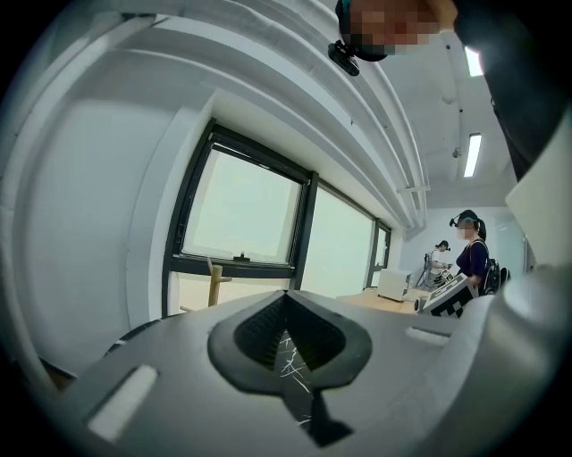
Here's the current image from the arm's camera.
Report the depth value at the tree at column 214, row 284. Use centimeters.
25.7 cm
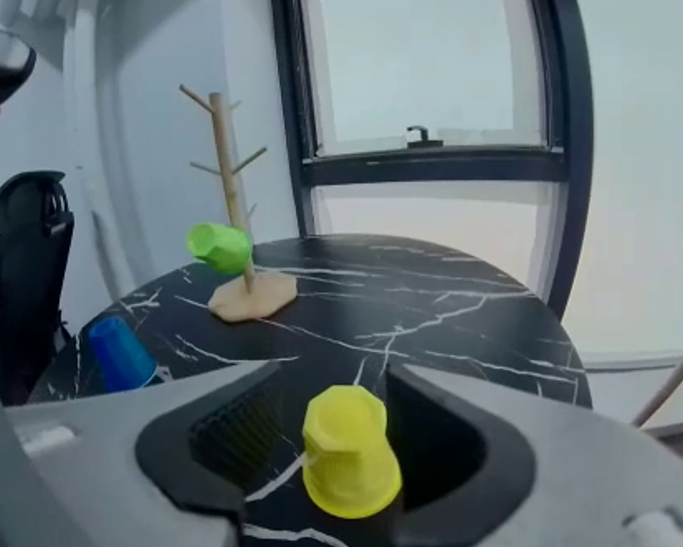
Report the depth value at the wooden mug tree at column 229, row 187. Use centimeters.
34.5 cm
